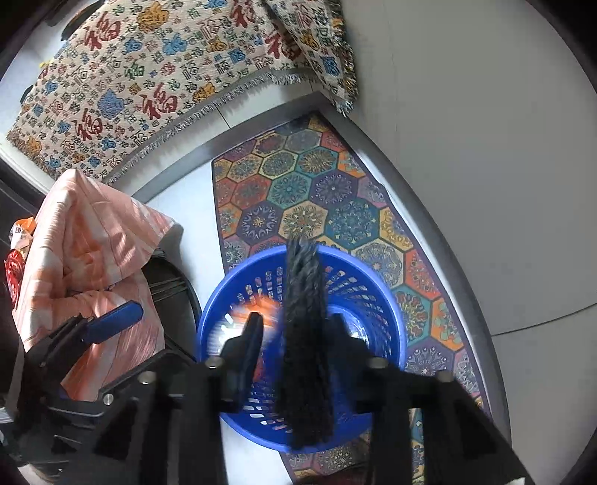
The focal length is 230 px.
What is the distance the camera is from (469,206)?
10.50 inches

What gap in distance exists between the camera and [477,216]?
0.259 m

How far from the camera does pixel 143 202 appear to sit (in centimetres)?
84.6

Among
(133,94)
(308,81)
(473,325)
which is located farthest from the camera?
(308,81)

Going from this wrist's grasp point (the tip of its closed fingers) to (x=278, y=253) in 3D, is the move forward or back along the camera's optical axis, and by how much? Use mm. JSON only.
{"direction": "forward", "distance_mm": 162}

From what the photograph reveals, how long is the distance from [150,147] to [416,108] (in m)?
0.800

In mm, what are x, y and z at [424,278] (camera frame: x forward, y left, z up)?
(438, -284, -44)

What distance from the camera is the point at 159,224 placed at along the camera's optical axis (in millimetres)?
588

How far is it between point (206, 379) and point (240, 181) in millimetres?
720

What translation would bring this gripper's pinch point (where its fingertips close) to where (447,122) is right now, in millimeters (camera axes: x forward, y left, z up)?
(92, -211, 222)

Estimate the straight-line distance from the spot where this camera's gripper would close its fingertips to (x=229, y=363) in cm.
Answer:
5.7

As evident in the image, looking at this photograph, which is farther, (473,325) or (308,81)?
(308,81)

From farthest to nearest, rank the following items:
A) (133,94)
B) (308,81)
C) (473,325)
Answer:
(308,81)
(133,94)
(473,325)

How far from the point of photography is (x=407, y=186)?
1.641ft

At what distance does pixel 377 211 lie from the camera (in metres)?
0.526

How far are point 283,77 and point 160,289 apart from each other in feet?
2.380

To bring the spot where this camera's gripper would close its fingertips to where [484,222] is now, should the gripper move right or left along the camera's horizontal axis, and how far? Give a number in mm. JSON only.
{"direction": "right", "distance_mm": 278}

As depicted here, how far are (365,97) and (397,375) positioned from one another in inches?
20.23

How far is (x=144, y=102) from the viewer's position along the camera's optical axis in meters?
0.472

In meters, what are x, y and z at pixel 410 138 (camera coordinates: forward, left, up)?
(0.333, -0.210, 0.214)

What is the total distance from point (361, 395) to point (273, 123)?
0.899 meters

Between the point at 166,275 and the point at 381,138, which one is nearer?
the point at 381,138

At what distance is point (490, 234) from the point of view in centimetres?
24.1

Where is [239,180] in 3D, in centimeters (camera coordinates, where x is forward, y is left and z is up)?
(71.3, 17.5, 25.7)

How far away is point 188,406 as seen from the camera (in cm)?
5.3

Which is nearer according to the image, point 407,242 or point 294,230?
point 407,242

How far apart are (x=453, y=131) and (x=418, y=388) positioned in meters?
0.321
